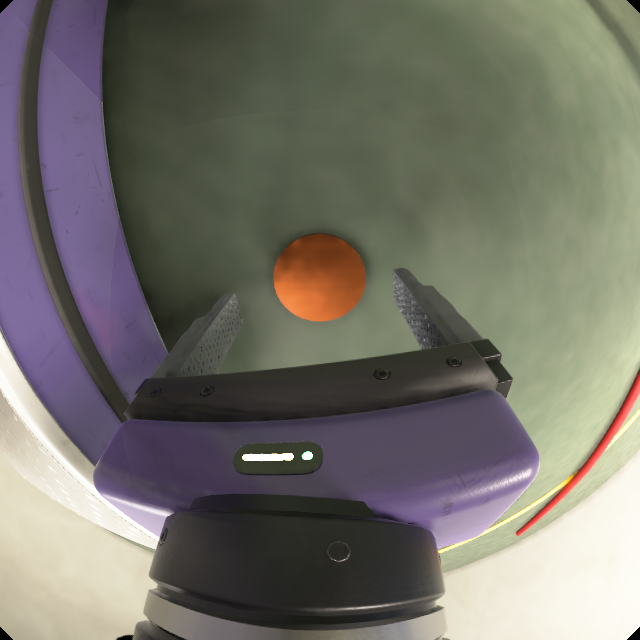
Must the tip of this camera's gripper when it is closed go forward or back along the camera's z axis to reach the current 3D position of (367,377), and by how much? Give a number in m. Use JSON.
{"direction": "back", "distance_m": 0.117}

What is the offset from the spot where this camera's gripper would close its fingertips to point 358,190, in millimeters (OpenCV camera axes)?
(35, -88, 13)

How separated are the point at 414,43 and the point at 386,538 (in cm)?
29.4

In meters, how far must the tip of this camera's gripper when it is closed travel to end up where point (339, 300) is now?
0.055

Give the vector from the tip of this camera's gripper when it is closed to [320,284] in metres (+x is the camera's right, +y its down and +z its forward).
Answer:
(0.004, -0.014, 0.044)

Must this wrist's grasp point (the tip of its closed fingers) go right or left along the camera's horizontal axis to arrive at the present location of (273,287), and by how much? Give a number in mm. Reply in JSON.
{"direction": "left", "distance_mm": 38}

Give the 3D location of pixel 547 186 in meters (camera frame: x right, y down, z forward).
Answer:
(0.232, -0.136, 0.178)

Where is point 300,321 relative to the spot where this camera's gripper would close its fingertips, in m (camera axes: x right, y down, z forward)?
(-0.015, 0.018, 0.071)

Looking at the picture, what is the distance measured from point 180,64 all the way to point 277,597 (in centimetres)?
31.1

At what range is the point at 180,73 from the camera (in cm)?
14.1

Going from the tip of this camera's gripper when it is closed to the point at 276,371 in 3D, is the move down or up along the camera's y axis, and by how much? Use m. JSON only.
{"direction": "down", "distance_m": 0.032}

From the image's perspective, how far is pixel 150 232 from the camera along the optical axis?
21.3cm

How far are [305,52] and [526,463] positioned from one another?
272 millimetres

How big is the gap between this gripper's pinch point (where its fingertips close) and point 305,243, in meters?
0.054

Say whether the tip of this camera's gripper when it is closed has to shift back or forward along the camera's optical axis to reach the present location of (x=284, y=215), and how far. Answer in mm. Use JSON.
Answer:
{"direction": "forward", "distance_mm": 24}

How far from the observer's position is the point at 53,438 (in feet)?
0.277

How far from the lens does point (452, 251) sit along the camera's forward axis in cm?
21.9

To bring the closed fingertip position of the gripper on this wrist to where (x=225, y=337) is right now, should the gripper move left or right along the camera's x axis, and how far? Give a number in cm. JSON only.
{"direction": "left", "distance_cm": 5.4}

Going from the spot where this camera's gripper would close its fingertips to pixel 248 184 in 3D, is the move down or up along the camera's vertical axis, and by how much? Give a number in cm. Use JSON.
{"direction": "up", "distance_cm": 9.5}

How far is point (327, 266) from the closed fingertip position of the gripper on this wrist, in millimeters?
47
